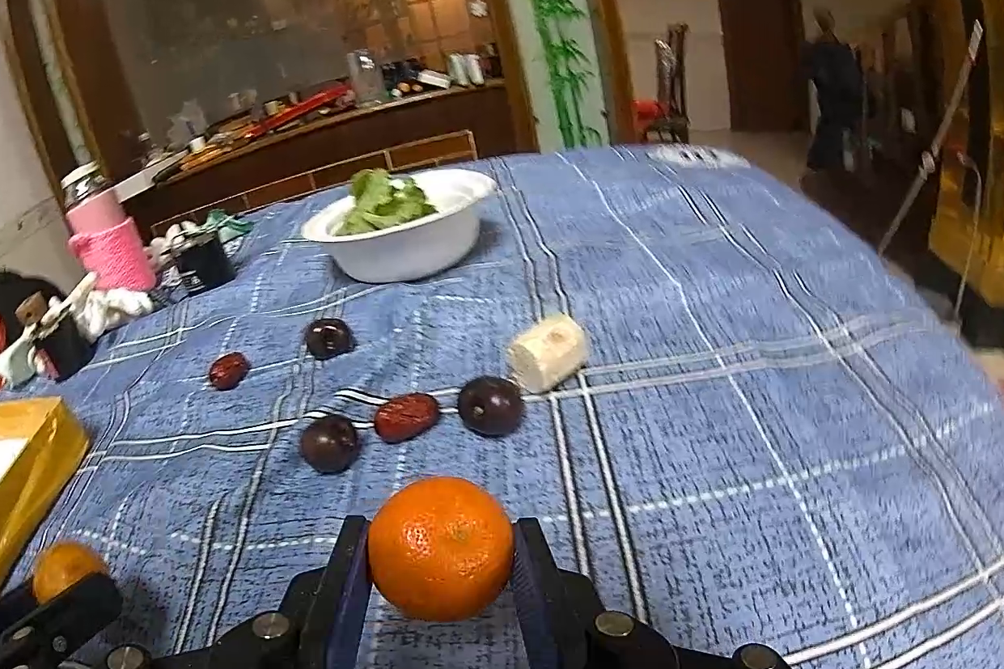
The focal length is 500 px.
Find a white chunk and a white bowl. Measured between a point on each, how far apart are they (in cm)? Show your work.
White chunk: at (544, 355), depth ≈ 21.5 cm
White bowl: at (435, 242), depth ≈ 32.7 cm
Difference across the image ≈ 10.1 cm
Depth difference = 32.7 - 21.5 = 11.2 cm
Total distance = sqrt(difference across the image^2 + depth difference^2) = sqrt(10.1^2 + 11.2^2) = 15.1 cm
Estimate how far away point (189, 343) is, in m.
0.35
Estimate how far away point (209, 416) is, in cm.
27.3
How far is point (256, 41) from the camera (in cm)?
109.6
